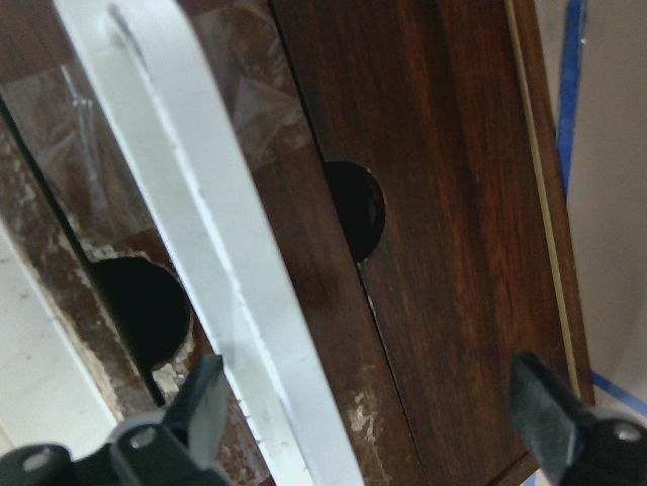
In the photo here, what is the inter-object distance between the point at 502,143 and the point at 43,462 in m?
0.184

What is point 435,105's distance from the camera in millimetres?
179

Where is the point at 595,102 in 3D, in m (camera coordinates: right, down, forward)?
(0.106, -0.056, 0.190)

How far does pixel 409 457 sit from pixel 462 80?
0.156 metres

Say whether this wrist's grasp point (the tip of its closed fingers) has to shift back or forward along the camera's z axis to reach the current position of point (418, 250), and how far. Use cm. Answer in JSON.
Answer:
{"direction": "forward", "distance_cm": 2.7}

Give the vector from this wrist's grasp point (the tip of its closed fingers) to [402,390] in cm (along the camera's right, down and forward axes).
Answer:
(1.8, 2.3, 3.6)

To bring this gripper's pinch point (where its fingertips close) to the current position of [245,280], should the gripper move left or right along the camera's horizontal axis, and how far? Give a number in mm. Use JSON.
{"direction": "left", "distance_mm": 35}

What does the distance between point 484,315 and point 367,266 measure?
65 mm

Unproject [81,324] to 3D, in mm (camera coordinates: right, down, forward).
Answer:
(-72, 24, 137)

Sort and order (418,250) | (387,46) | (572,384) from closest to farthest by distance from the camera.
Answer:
(387,46) < (418,250) < (572,384)

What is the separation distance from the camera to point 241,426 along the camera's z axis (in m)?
0.165

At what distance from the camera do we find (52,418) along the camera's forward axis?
0.142 metres

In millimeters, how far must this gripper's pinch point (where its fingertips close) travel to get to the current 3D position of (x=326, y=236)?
44

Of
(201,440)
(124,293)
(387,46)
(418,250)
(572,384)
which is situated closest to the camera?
(201,440)

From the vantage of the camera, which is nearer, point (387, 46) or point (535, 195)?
point (387, 46)

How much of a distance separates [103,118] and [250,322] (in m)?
0.069

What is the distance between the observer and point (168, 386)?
0.502 ft

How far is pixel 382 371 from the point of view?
0.618ft

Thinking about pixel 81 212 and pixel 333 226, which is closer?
pixel 81 212

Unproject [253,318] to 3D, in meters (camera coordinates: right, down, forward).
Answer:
(-0.022, 0.021, 0.132)

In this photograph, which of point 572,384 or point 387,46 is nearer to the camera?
point 387,46

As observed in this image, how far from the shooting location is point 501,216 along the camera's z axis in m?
0.202

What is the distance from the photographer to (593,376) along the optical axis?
0.252m

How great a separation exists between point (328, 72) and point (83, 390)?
0.418 feet

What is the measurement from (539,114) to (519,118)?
0.011m

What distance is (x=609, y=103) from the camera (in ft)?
0.608

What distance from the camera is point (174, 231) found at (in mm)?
130
